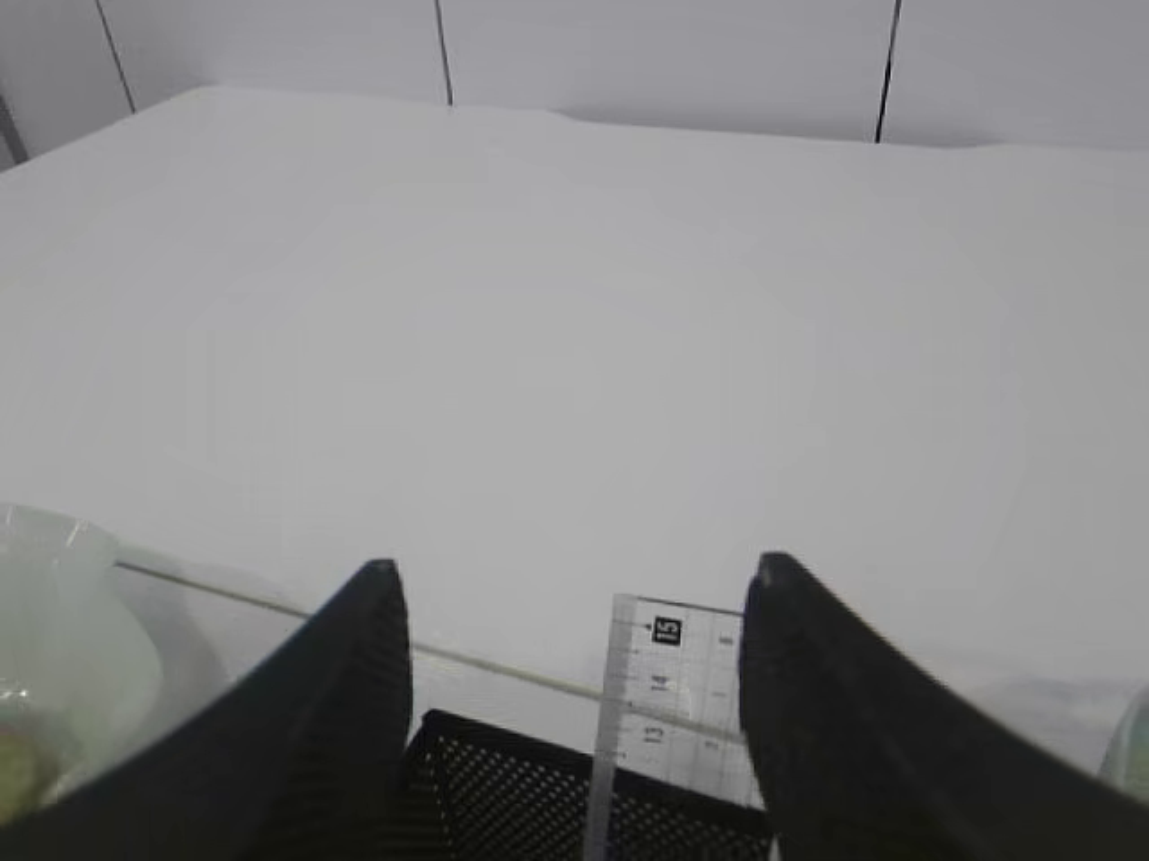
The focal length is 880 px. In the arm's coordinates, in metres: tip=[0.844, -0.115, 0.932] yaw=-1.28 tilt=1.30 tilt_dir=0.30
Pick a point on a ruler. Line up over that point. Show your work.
Ruler: pixel (668, 700)
Spot straight below the gripper: (584, 809)
Gap right in the image ~ 0.016 m
Gap up in the image ~ 0.010 m
Image right, in the arm's axes = (cos(yaw), sin(yaw)) = (cos(-1.28), sin(-1.28)) = (0.287, -0.958)
Image up, in the arm's axes = (-sin(yaw), cos(yaw)) = (0.958, 0.287)
Move = gap right * image right + gap up * image up = 0.016 * (0.287, -0.958) + 0.010 * (0.958, 0.287) = (0.014, -0.012) m
Goal = tip + move = (0.844, -0.115) + (0.014, -0.012) = (0.858, -0.127) m
Distance to move = sqrt(0.014**2 + (-0.012)**2) = 0.018 m
Lined up before the move (within 0.02 m)? 0.018 < 0.02, so yes
